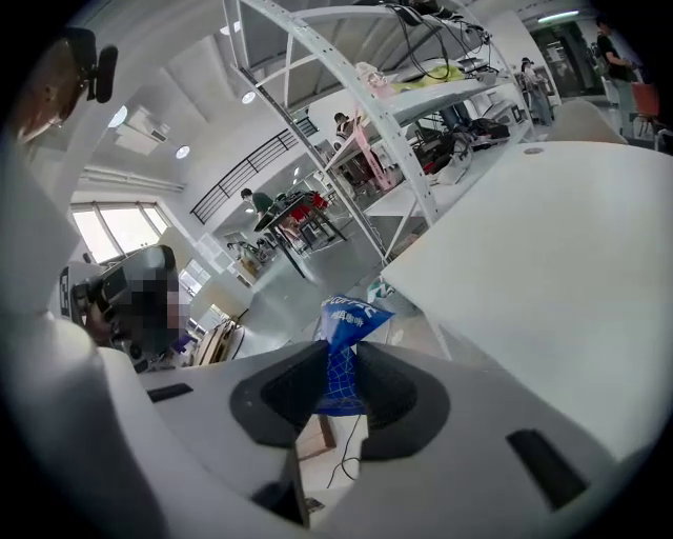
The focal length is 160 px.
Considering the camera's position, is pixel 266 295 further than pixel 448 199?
Yes

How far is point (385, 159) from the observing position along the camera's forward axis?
400.7 centimetres

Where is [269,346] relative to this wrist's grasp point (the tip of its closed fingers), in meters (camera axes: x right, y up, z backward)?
(-0.593, -0.650, -1.059)

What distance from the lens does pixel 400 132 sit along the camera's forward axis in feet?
1.081

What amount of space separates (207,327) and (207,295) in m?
0.661

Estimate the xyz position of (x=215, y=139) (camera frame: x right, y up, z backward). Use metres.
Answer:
(-4.738, 4.599, -4.071)

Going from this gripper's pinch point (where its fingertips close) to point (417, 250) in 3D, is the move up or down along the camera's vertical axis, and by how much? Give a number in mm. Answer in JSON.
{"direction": "up", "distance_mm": 74}

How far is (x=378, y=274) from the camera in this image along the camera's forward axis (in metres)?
1.154

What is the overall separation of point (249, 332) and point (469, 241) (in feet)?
6.971

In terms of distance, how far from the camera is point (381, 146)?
3.843 meters

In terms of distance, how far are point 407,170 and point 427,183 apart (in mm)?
76

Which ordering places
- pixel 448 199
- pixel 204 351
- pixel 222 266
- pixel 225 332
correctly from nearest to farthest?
pixel 448 199, pixel 204 351, pixel 225 332, pixel 222 266

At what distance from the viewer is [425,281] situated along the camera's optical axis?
0.202 metres

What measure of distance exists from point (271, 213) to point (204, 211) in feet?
18.603

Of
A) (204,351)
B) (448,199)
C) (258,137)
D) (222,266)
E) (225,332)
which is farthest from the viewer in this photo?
(258,137)

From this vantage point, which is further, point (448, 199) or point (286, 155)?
point (286, 155)

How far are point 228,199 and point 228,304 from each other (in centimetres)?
493.4

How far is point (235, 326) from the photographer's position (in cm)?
214.0

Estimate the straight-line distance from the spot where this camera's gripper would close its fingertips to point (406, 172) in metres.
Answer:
0.440

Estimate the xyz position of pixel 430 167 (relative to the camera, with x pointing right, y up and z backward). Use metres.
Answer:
(0.414, 0.440, -0.620)

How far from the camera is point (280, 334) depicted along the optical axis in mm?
1221

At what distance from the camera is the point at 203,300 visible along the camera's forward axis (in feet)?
6.850

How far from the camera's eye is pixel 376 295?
954 millimetres

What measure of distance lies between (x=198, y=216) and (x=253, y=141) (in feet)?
11.823

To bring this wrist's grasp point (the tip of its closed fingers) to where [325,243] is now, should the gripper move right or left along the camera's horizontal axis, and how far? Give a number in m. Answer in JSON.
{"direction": "left", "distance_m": 0.241}

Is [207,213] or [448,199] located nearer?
[448,199]

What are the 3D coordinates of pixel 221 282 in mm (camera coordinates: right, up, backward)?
(-1969, -330, -2224)
